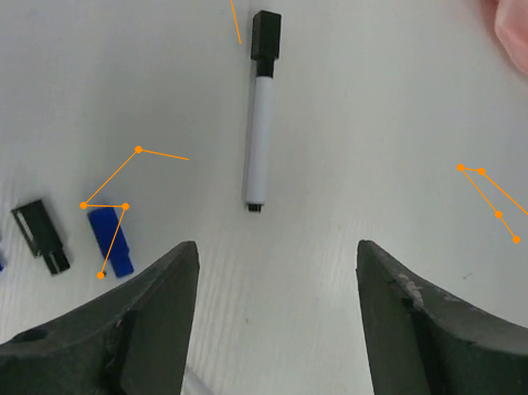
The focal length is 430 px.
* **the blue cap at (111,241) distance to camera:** 19.3 cm
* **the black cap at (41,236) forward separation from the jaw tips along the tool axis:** 2.2 cm
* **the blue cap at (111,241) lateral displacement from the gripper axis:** Left: 7.4 cm
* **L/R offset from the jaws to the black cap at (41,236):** Left: 9.9 cm
